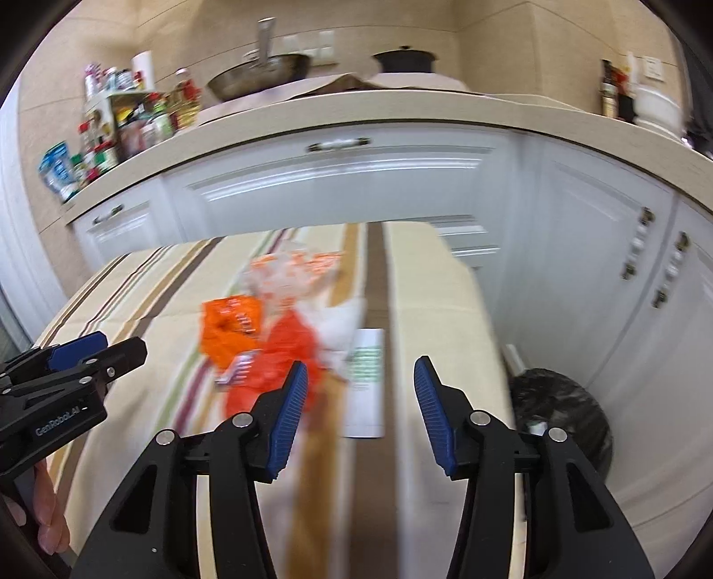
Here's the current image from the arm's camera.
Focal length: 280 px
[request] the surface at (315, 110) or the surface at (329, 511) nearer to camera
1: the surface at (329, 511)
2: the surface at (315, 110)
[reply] 1
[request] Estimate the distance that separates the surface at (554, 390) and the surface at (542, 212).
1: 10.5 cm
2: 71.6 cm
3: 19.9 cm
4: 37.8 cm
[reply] 4
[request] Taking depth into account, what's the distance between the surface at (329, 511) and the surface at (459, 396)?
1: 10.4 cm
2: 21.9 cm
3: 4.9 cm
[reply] 1
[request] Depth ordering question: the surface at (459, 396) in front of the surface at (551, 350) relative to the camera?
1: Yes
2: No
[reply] 1
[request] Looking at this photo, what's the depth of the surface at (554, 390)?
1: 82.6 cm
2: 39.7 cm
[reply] 2
